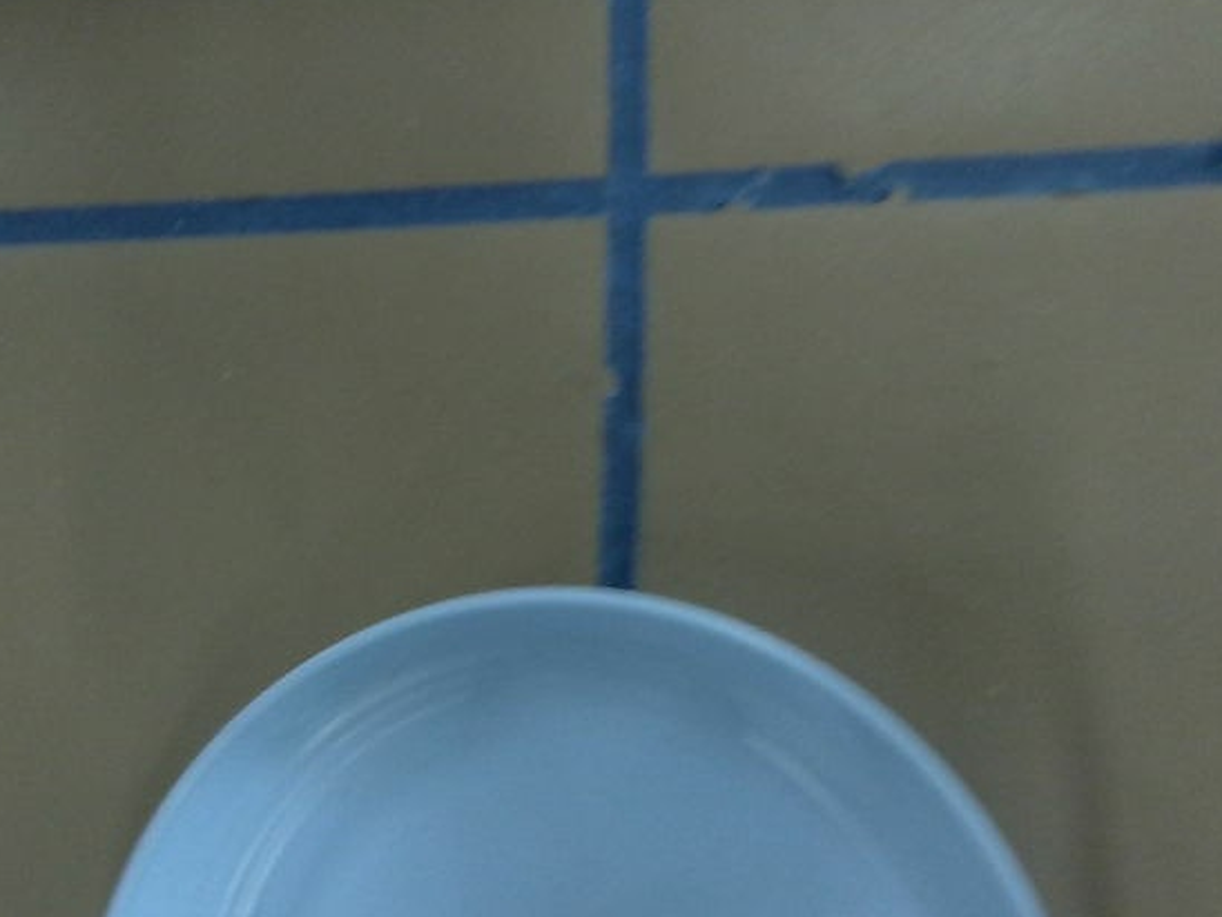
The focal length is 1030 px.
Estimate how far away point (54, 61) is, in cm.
27.4
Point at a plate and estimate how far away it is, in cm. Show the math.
Position in the image: (612, 788)
Edges: (168, 797), (971, 797)
Apparent size = 971 - 168 = 803 px
Actual size ≈ 16.3 cm
Distance from the camera = focal length · actual size / apparent size = 1030 · 16.3 / 803 = 20.9 cm
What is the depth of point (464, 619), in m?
0.216
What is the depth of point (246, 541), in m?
0.251
